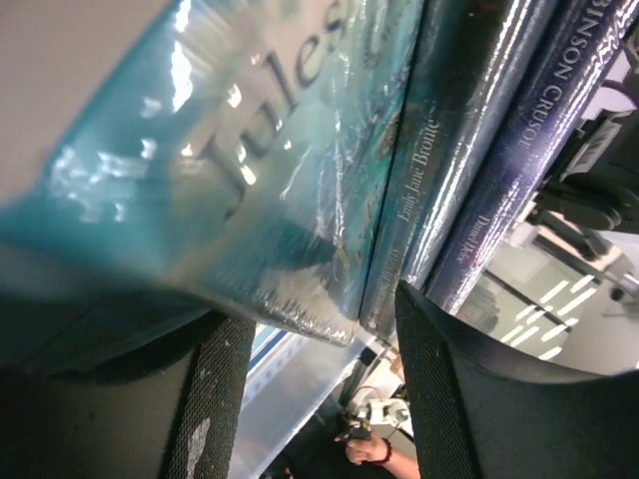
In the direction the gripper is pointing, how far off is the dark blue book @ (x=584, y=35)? 0.037 metres.
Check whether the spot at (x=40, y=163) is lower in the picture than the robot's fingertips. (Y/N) N.
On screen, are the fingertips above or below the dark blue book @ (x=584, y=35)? Below.
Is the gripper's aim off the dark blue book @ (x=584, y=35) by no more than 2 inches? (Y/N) N.
